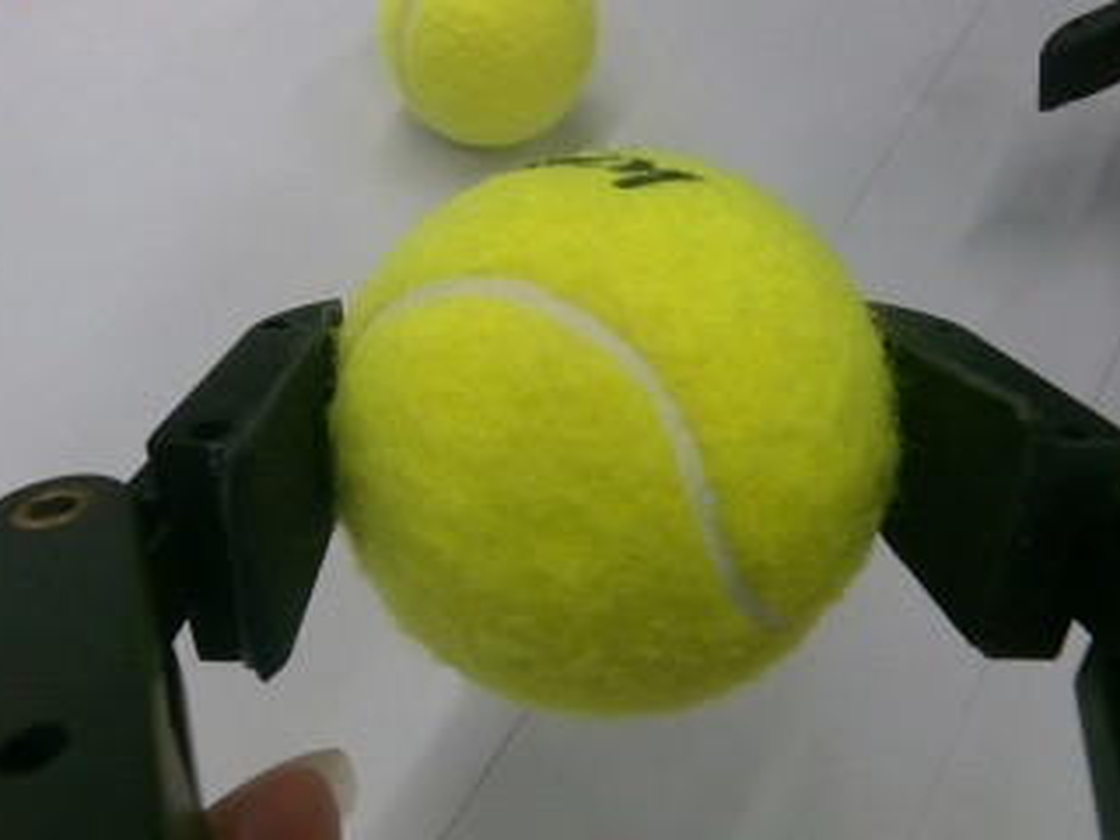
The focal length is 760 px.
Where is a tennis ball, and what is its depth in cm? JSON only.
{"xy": [614, 418], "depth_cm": 7.7}
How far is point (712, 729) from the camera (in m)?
0.185
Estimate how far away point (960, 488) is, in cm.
8.7
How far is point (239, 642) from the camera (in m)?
0.081
